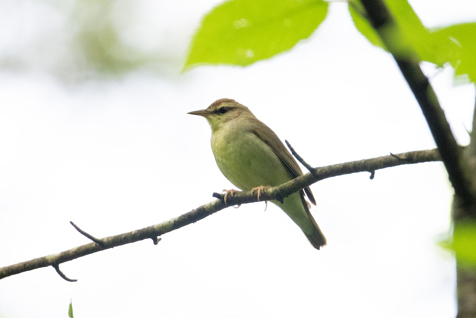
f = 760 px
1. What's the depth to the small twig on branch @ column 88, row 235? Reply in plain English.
Roughly 0.406 m from the viewpoint.
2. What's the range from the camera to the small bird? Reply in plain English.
The depth is 0.514 m.
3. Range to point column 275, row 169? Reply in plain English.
About 0.519 m.
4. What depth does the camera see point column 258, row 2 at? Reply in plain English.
Around 0.238 m.
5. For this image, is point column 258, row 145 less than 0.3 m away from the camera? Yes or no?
No
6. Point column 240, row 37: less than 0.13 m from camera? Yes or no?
No
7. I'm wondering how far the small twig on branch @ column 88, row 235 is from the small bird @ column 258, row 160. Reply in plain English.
Estimated: 0.148 m.
